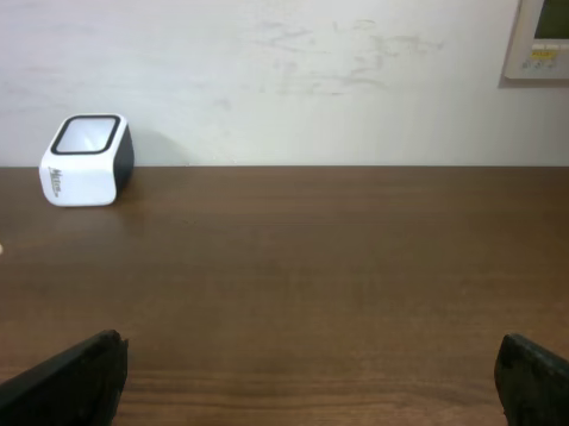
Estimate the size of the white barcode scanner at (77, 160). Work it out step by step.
Actual size: about 11.6 cm
Edges: (42, 160), (133, 160)
Apparent size = 133 - 42 = 91 px
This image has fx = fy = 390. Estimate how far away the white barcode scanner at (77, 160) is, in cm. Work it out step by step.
Depth = focal length * actual size / apparent size = 390 * 11.6 / 91 = 49.7 cm
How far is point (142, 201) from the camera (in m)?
0.52
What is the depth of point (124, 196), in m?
0.53
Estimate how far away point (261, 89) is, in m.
0.58
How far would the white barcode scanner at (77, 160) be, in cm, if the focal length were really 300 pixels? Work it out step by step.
Depth = focal length * actual size / apparent size = 300 * 11.6 / 91 = 38.2 cm
